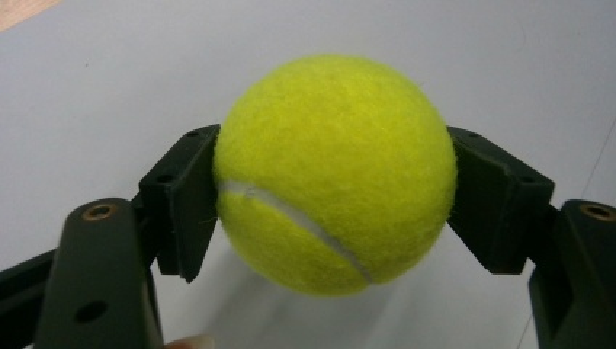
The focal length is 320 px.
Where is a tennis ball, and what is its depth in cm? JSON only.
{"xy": [334, 157], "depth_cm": 7.2}
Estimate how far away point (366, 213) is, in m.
0.073
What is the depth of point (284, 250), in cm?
7.9
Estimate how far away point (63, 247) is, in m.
0.062
